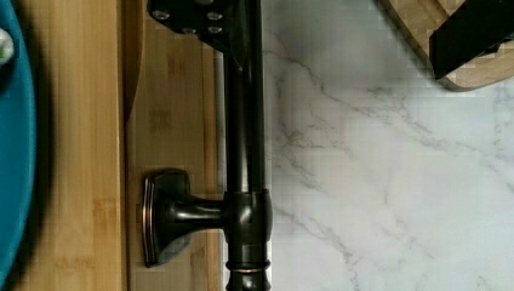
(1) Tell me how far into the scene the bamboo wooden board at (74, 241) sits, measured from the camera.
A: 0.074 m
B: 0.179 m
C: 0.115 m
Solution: B
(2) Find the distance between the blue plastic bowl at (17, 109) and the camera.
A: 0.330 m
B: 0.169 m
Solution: B
